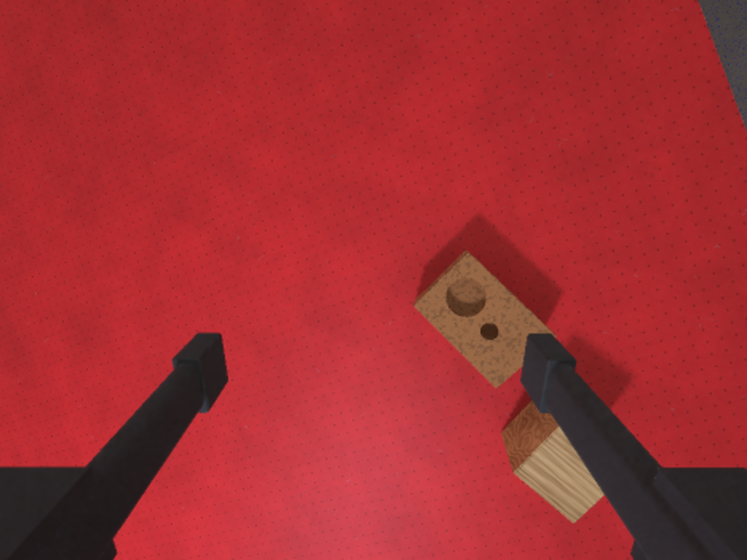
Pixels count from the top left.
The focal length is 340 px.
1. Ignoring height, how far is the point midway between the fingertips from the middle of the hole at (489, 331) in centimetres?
6
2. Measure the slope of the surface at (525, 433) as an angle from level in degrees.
90
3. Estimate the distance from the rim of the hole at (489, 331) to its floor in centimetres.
1
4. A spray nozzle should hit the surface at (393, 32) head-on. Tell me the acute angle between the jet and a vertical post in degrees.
0
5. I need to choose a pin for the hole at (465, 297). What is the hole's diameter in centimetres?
3
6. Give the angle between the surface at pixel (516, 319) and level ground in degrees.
0
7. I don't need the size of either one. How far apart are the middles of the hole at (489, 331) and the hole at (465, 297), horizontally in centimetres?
3
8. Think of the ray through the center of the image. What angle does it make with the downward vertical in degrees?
13
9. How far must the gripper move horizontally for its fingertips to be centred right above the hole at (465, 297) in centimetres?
4
